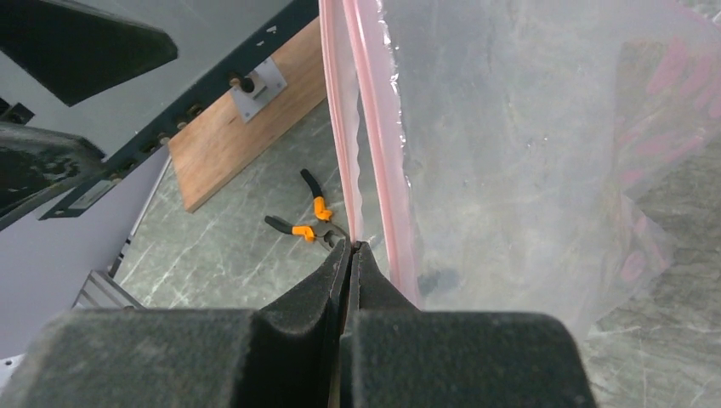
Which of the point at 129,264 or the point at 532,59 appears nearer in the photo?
the point at 532,59

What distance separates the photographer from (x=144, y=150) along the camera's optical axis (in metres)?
0.363

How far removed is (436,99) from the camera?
48.3 cm

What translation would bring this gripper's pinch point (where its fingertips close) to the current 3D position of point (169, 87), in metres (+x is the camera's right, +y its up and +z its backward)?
(-0.174, 0.123, -0.184)

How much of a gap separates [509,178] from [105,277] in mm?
737

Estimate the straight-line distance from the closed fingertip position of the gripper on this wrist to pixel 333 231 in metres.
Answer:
0.345

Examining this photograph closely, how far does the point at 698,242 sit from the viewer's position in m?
0.323

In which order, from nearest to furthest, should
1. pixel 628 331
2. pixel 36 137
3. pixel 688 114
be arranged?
pixel 36 137, pixel 628 331, pixel 688 114

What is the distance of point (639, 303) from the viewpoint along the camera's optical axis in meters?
0.328

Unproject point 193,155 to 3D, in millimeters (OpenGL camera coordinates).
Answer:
(-315, 86, -667)

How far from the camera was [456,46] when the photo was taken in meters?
0.494

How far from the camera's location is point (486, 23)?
0.484 m

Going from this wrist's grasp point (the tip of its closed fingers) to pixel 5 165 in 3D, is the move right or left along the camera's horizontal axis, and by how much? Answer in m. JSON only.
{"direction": "left", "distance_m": 0.109}

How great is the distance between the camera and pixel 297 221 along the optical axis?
1.735ft

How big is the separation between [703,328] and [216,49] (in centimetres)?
48.0

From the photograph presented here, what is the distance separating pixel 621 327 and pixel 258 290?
429 millimetres

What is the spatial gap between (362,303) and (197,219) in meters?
0.615

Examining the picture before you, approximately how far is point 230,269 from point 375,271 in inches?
19.84

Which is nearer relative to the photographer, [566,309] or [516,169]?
[566,309]

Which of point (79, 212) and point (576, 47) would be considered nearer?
point (79, 212)

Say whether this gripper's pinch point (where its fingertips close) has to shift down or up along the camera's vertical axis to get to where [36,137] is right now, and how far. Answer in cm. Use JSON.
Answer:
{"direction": "up", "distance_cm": 3.9}

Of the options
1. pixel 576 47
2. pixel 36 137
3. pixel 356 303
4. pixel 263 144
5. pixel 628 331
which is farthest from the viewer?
pixel 263 144

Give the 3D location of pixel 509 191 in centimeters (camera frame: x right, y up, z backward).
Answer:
(16.1, 1.2, -41.5)

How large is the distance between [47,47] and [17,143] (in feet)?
0.326

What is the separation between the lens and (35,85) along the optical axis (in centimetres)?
36.0

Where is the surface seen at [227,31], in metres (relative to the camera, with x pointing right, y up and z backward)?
(-0.124, 0.151, -0.324)

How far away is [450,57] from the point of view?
494 millimetres
